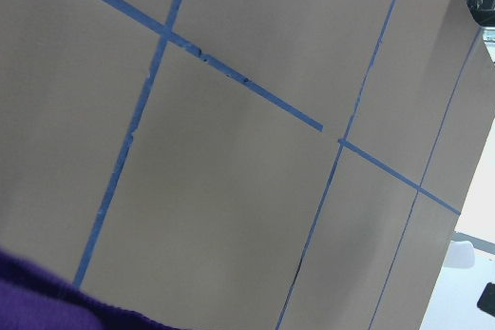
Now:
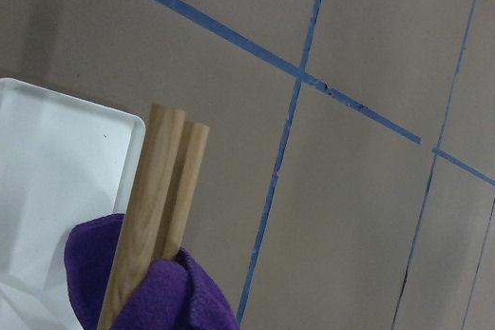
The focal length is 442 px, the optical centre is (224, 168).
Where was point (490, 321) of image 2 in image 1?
[405, 324]
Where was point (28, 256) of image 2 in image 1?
out of view
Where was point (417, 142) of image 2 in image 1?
[318, 129]
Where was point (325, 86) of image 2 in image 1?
[199, 50]
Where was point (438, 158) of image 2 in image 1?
[345, 149]
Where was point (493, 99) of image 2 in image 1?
[415, 99]
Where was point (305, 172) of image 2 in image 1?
[171, 138]
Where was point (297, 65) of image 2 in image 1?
[162, 22]
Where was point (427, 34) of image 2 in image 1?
[333, 19]
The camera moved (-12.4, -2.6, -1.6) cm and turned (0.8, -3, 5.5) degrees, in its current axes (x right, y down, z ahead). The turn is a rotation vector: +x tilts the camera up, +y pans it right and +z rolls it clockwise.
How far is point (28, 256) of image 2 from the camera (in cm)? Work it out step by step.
Match in image 1: out of view, so can't triangulate
Depth by eye: about 29.0 cm
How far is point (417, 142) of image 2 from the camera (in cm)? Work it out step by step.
Match in image 1: (318, 129)
Lens distortion: small
Without the rotation = (318, 129) rotated by (-0.8, 3, -5.5) degrees = (338, 125)
Parallax in x = 338 - 417 = -79 px
Pixels from centre = 338 - 224 = 114 px
Depth = (focal length * move right - pixels from centre * move ahead) / parallax = (442 * (-12.4) - 114 * (-1.6)) / (-79) = (-5480.8 - (-182.4)) / (-79) = -5298.4 / (-79) = 67.1 cm
